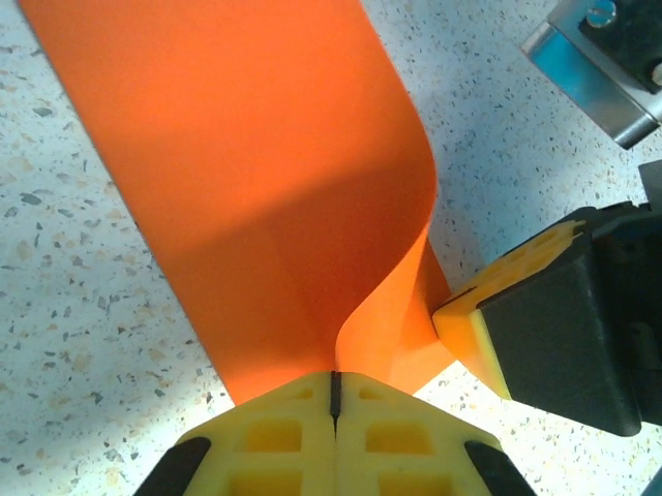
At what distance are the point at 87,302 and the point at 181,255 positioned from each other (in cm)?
3.0

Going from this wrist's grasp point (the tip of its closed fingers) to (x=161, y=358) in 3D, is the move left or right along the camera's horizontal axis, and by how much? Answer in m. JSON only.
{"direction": "left", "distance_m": 0.055}

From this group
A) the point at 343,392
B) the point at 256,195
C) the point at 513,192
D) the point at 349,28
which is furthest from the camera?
the point at 513,192

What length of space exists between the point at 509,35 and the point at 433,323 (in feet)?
0.49

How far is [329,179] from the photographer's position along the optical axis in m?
0.15

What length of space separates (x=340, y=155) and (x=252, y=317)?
0.231 feet

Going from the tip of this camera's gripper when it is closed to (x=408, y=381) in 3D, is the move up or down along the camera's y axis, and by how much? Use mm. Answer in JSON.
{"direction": "down", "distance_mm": 20}

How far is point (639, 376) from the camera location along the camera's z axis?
0.12 metres

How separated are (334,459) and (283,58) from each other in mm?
139

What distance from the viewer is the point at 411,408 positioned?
0.236 ft

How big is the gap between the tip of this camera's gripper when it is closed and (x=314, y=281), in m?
0.06

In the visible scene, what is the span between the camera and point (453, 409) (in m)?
0.17

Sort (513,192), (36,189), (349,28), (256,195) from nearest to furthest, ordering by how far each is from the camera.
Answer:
(36,189) → (256,195) → (349,28) → (513,192)

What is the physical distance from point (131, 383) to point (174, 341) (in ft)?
0.06

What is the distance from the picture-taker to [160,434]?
125 millimetres

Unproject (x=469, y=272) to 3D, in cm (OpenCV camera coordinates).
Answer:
(6.2, 1.1, 17.9)

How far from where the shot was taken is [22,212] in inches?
4.50

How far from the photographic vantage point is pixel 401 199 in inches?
6.58

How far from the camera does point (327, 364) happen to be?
5.86 inches

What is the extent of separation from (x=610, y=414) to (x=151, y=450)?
0.14 metres

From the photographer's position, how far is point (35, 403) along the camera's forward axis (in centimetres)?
11.2

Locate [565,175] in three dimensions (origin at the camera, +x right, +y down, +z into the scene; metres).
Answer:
(0.124, -0.038, 0.211)

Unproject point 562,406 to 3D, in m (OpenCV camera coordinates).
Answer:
(0.073, 0.050, 0.125)

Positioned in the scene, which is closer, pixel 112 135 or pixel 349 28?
pixel 112 135

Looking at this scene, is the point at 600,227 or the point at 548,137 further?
the point at 548,137

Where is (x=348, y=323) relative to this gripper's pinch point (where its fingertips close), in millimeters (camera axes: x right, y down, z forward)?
(5, -6, 58)

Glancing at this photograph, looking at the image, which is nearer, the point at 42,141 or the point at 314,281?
the point at 42,141
